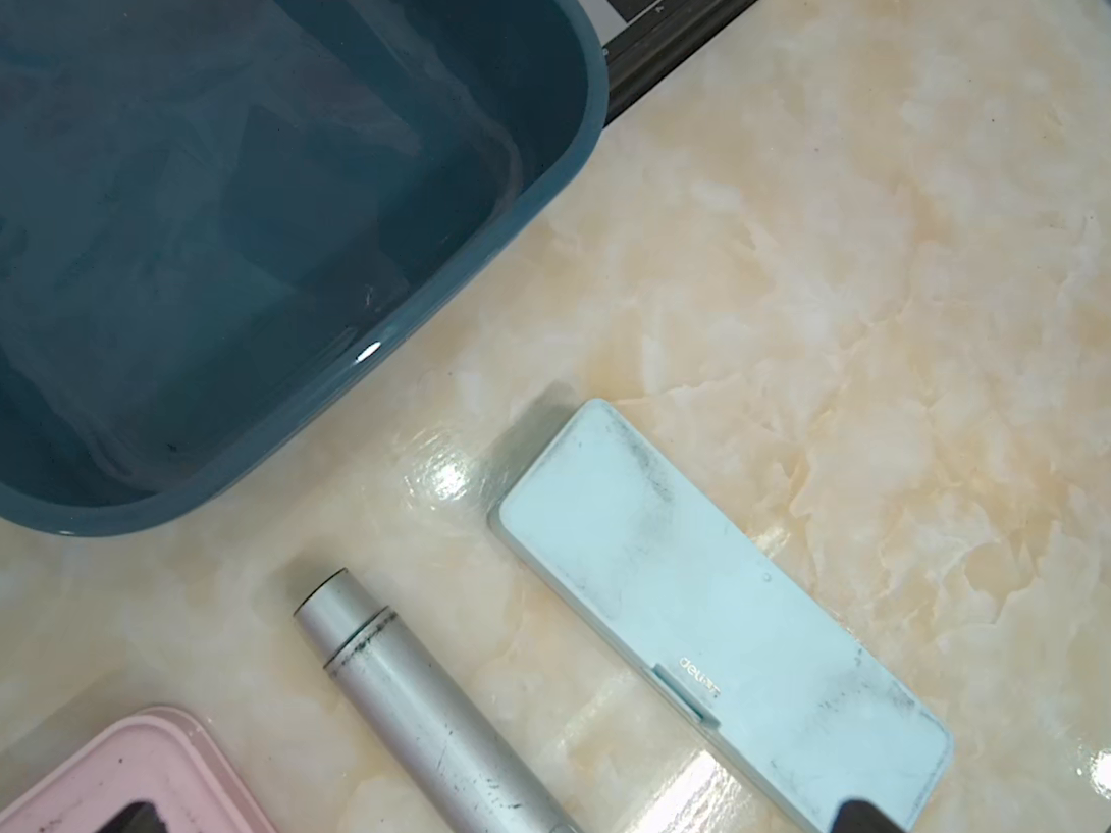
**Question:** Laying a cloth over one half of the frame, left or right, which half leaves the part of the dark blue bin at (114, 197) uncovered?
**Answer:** right

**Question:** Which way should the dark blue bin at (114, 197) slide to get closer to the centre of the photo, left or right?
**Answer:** right

